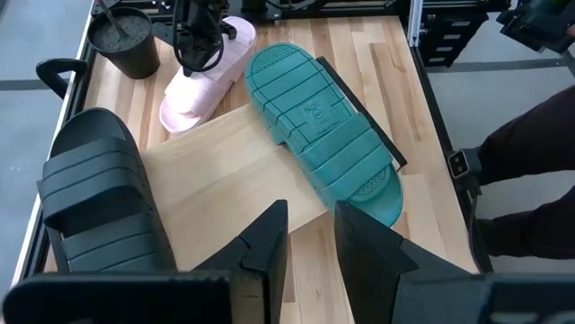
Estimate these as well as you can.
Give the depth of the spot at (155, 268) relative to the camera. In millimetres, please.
297 millimetres
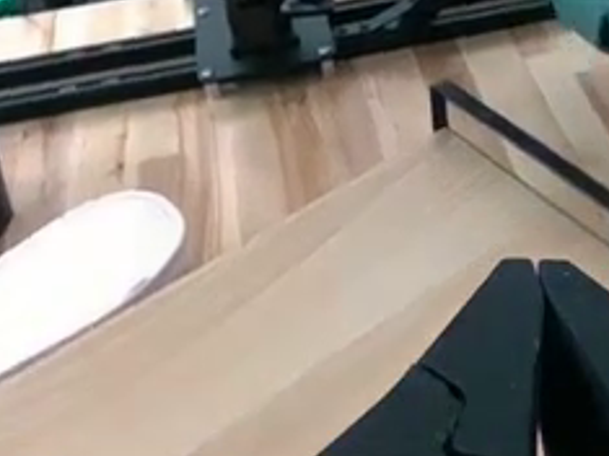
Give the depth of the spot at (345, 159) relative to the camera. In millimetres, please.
704 millimetres
